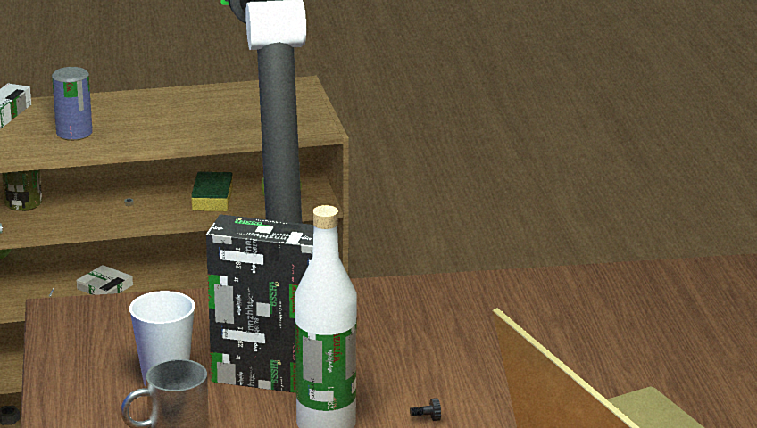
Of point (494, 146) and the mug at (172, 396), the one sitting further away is point (494, 146).
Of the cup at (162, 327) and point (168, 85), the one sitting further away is point (168, 85).
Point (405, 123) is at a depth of 17.7 ft.
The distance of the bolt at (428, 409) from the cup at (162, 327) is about 1.2 ft.
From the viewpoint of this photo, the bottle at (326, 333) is 7.5 ft away.
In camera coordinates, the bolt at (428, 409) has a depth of 7.8 ft.
